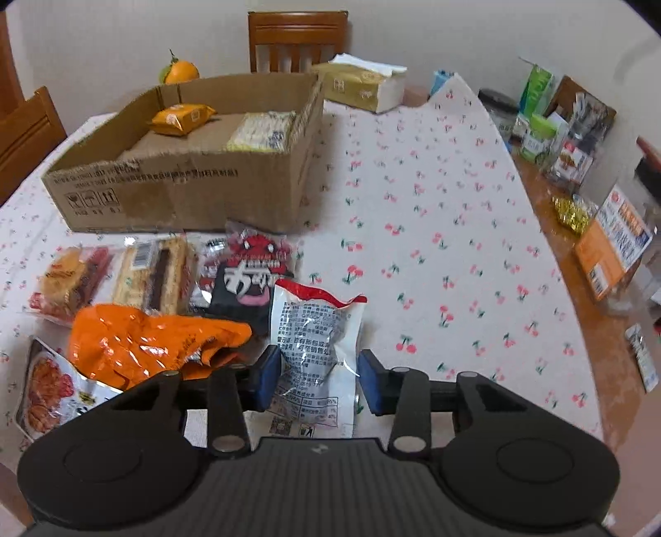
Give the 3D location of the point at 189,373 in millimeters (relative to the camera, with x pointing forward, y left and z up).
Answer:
(154, 72, -49)

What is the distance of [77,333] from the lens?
15.9 centimetres

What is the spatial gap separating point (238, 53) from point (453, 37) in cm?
88.7

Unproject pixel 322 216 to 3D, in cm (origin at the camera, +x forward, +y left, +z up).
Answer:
(26.3, -0.2, 5.8)

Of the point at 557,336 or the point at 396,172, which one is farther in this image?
the point at 396,172

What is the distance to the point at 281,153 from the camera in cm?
18.3

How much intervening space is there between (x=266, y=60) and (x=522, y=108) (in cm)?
101.5

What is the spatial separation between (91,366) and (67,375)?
0.075ft

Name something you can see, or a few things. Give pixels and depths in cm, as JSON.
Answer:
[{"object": "black-red packet", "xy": [252, 273], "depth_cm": 19.6}, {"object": "crumpled orange bag", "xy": [153, 343], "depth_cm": 15.8}, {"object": "tissue box", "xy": [360, 85], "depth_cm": 38.5}, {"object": "white red-topped packet", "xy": [316, 343], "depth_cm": 14.4}, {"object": "cake bar", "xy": [155, 275], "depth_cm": 19.6}]

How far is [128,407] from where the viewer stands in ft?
0.226

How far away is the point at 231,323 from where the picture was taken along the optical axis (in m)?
0.172

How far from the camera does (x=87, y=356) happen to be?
0.493 ft

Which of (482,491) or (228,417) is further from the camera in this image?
(228,417)

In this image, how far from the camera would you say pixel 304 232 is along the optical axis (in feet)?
0.822

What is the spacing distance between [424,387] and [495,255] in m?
0.215

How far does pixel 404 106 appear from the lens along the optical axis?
44.8 centimetres

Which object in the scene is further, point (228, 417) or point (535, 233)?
point (535, 233)

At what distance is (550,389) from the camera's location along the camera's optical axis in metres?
0.170
